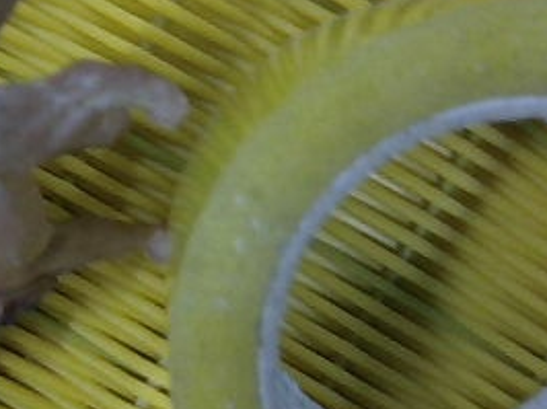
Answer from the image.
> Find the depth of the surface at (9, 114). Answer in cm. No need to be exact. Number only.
14
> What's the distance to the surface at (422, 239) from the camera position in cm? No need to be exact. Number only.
21
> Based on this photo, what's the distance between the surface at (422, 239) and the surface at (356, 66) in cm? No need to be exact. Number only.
7
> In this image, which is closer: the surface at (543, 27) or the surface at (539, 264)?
surface at (543, 27)
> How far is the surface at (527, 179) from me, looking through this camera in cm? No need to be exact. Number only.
21
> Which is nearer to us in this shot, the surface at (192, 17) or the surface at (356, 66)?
surface at (356, 66)
